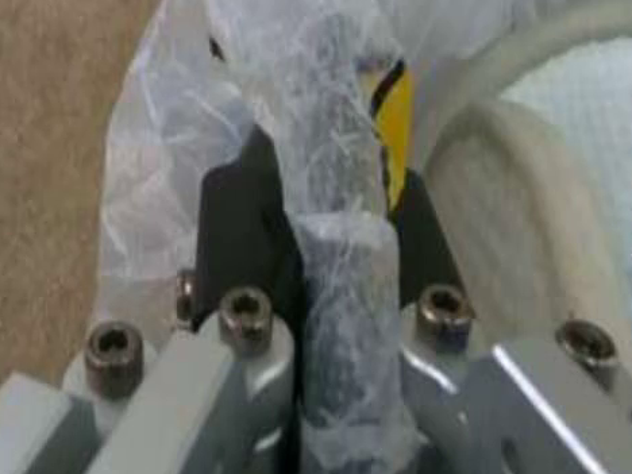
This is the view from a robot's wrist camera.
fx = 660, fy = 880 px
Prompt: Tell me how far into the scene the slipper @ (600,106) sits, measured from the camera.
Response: Close to 17.1 centimeters.

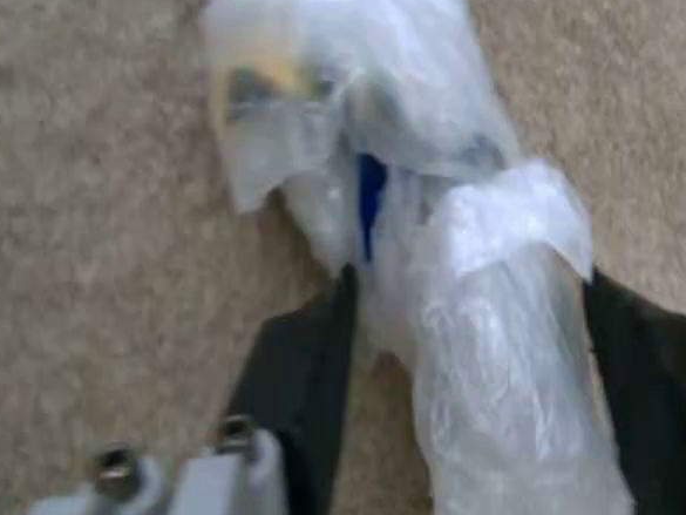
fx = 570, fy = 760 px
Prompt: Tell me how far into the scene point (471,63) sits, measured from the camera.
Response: Close to 13.3 centimeters.

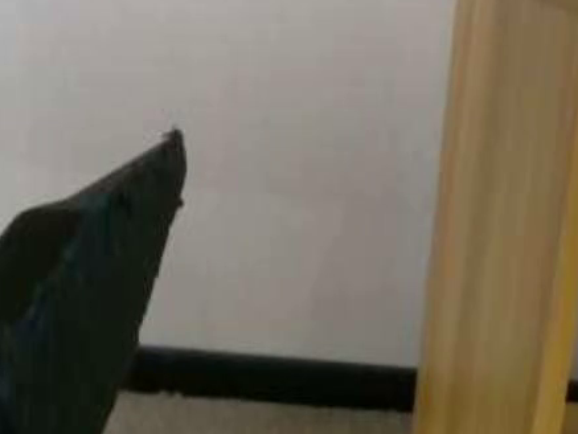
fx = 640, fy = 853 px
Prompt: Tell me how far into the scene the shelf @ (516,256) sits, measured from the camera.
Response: Close to 39.0 centimeters.

